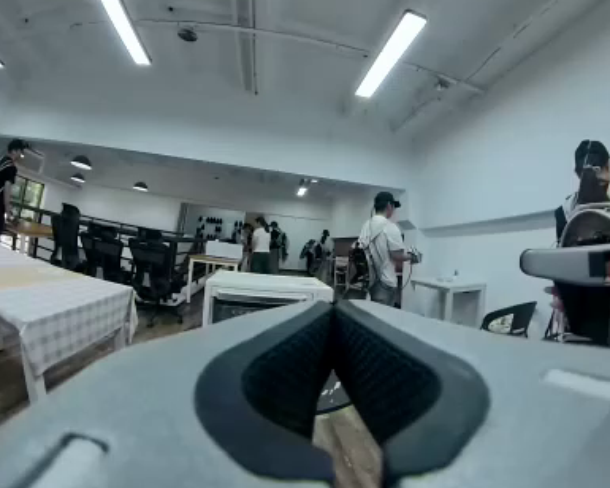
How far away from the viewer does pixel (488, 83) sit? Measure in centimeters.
195 cm
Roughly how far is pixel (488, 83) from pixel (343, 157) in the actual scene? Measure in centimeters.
236 cm
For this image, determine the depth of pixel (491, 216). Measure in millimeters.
2271 mm
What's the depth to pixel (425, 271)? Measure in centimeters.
358 cm
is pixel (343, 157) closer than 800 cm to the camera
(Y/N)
Y
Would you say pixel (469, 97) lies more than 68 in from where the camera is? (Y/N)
Y
